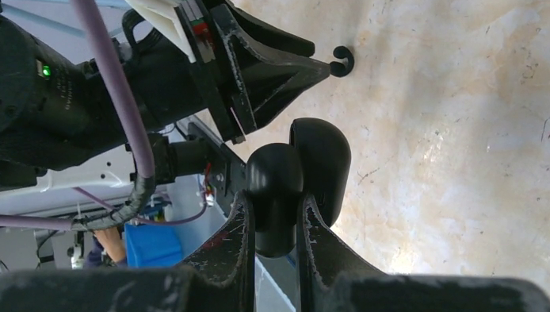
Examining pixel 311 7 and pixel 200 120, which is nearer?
pixel 311 7

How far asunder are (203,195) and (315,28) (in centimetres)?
44.0

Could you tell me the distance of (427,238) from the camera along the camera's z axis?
0.840 feet

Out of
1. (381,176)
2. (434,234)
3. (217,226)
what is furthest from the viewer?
(217,226)

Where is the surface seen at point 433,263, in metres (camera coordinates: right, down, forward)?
(0.121, 0.081, 0.254)

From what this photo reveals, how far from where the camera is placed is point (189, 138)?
696 millimetres

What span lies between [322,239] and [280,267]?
0.37m

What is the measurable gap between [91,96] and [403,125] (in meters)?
0.21

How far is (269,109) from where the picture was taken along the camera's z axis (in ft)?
0.87

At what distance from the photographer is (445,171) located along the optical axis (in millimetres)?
236

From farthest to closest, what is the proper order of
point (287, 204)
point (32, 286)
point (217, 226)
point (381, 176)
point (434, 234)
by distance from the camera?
point (217, 226) → point (381, 176) → point (434, 234) → point (287, 204) → point (32, 286)

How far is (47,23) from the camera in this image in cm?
55.2

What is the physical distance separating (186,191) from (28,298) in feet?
2.59

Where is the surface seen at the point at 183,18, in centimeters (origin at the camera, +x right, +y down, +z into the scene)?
(-4.6, -6.9, 17.2)

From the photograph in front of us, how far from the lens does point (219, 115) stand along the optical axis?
0.23 m

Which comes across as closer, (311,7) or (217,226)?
(311,7)

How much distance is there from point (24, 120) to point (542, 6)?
0.26m

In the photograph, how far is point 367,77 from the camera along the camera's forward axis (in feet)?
0.94

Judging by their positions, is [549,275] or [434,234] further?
[434,234]

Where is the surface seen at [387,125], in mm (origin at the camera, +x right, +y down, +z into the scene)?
(92, -25, 275)

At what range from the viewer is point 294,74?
0.25m

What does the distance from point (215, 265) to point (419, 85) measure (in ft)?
0.72

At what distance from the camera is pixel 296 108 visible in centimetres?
38.4
